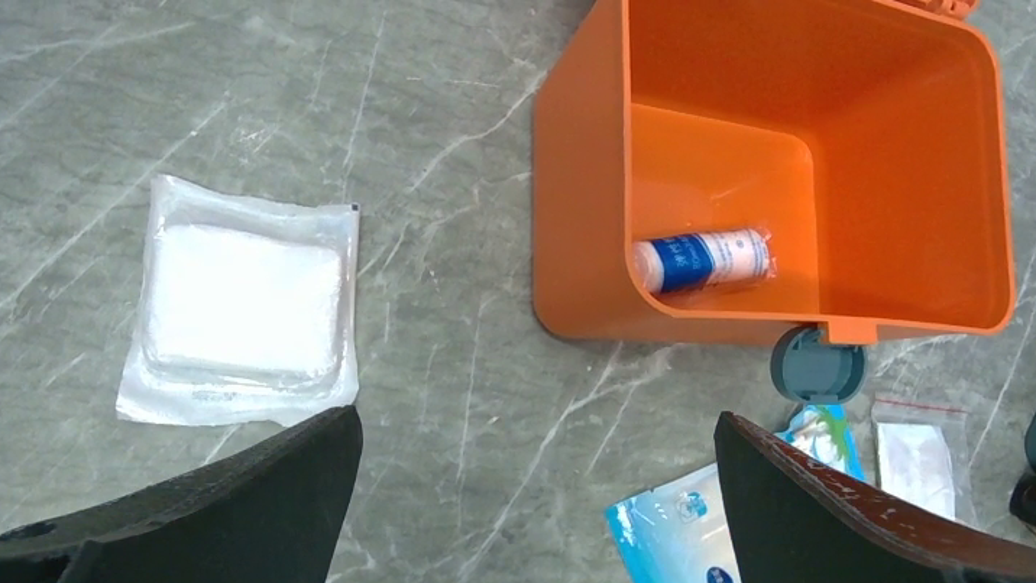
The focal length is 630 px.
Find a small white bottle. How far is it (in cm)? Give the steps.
Pixel: (688, 261)
Edges: (699, 234), (706, 285)
Apparent span = sqrt((706 - 699)**2 + (285 - 234)**2) = 51 px
True span ~ 2.9 cm
Depth = focal length * true span / apparent span = 630 * 2.9 / 51 = 35.8 cm
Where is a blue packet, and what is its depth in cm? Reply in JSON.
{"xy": [667, 524], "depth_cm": 35.8}
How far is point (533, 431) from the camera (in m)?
0.341
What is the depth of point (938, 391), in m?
0.458
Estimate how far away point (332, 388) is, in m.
0.300
